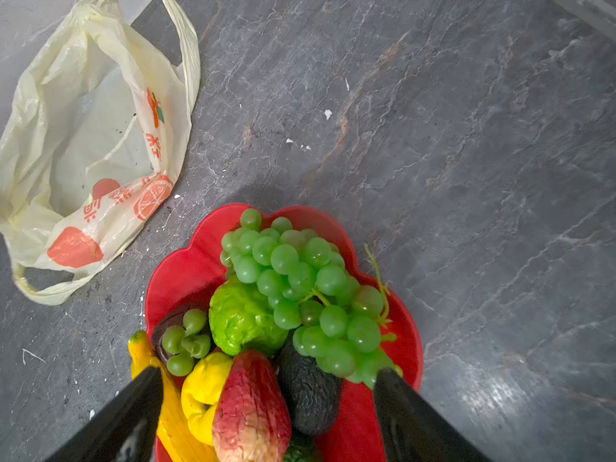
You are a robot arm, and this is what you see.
> What depth does the camera see the point at (258, 91) at?
31.0 cm
> What depth does the camera see the point at (345, 130) at?
27.2 cm
> What depth does the camera see the point at (235, 166) at?
30.1 cm
> What depth does the camera see the point at (180, 328) at?
20.4 cm
> What depth does the camera see the point at (545, 405) at?
20.0 cm
> What depth does the camera see the point at (364, 15) at?
28.9 cm
